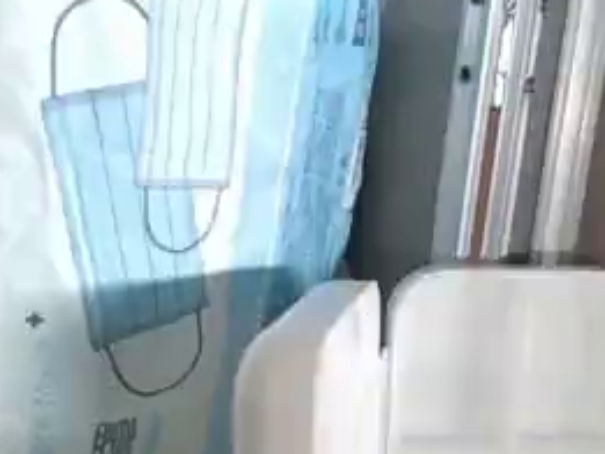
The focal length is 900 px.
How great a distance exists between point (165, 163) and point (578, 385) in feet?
0.36

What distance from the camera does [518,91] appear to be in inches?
9.81

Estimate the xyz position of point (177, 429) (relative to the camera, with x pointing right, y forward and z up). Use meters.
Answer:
(-0.031, 0.223, -0.051)

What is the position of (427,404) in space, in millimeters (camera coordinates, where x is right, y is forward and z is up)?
(30, 213, -43)

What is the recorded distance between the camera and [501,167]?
9.87 inches

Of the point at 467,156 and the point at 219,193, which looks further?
the point at 467,156

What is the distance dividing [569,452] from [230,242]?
98 millimetres

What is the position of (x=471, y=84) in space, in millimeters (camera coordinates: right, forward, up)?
(46, 247, 38)

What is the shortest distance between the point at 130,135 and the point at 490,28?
0.10 m

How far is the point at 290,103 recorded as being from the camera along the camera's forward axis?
0.22m

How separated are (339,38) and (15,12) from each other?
0.08 metres

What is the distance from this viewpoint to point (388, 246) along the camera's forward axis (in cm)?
26.5

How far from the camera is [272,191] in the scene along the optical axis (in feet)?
0.73

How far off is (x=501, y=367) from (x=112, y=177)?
0.327 feet

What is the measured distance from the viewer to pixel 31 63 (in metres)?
0.18

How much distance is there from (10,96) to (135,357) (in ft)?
0.21

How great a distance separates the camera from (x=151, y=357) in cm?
21.2

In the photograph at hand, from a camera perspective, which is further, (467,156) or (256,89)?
(467,156)

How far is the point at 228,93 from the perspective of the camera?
8.23 inches

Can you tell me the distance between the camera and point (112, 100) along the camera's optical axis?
190 mm
